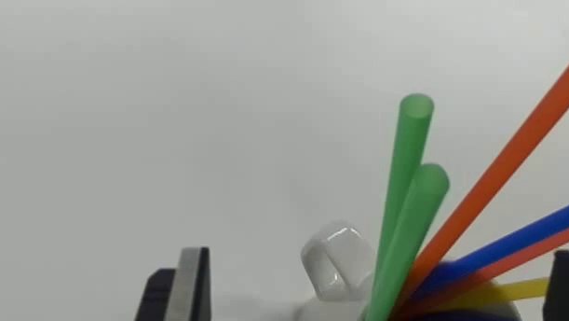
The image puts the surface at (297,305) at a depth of 37 cm.
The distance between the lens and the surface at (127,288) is 34 cm.
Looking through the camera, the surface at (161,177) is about 36 cm away.
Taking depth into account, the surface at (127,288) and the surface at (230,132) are 11 cm apart.
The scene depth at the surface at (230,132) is 37 cm.
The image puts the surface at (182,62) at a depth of 37 cm.
